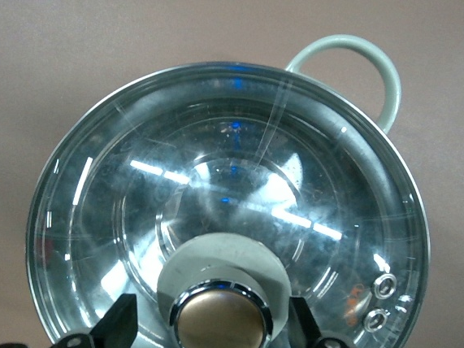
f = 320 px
Question: you're the gripper. is the lid knob located at (220, 323) less than 3 inches from your fingertips?
Answer: Yes.

